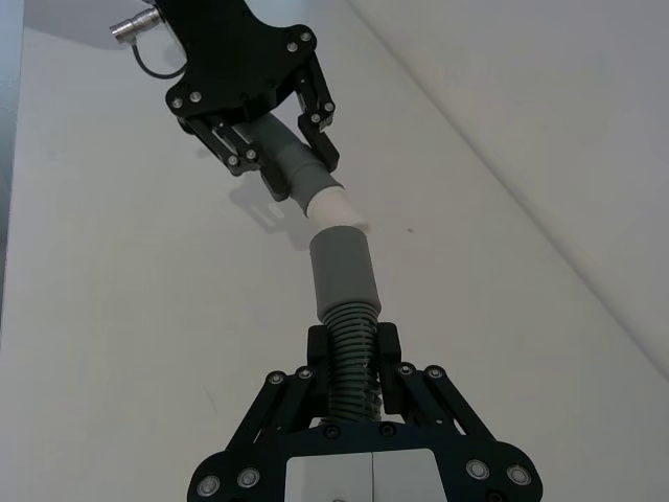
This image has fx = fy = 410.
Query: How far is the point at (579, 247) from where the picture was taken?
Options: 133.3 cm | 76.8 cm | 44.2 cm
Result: 44.2 cm
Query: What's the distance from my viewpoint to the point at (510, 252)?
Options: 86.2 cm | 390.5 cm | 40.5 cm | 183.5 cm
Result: 40.5 cm
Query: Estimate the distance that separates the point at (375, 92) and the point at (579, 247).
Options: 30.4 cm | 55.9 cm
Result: 30.4 cm
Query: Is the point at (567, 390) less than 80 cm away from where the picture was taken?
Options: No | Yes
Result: Yes
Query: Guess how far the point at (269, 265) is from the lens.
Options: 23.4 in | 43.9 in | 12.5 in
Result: 12.5 in
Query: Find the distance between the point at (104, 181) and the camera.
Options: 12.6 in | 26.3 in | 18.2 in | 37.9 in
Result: 12.6 in
